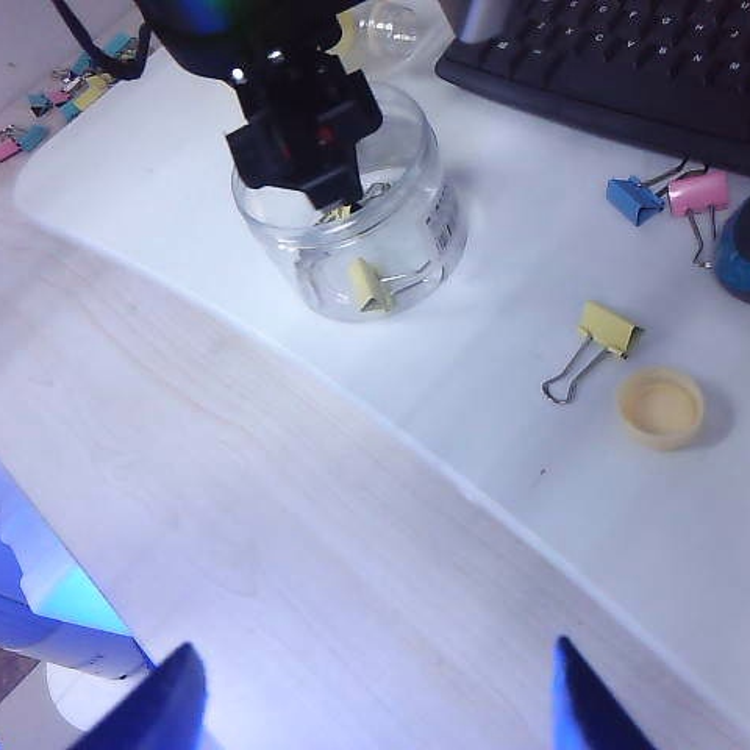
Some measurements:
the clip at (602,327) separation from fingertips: 0.235 m.
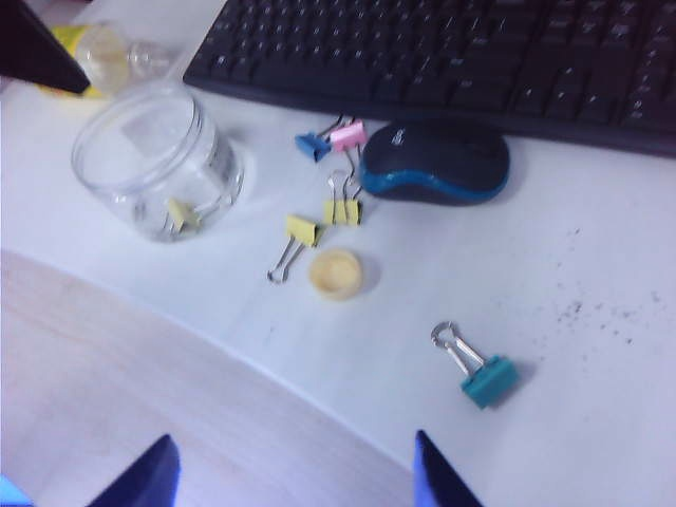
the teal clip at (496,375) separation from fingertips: 0.168 m.
